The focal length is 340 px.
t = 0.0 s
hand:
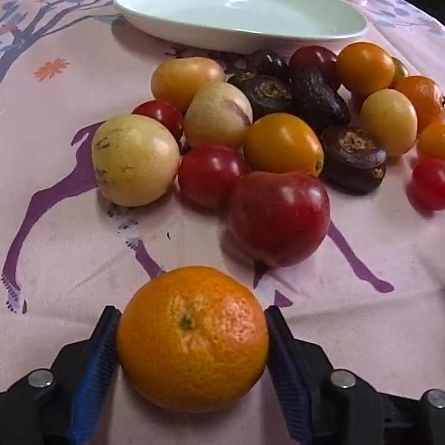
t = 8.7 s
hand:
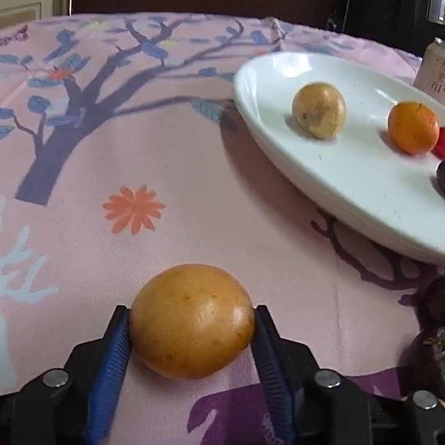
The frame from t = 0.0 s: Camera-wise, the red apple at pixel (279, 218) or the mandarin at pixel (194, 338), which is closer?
The mandarin.
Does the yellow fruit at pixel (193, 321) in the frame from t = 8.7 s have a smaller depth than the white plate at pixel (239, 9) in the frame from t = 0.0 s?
Yes.
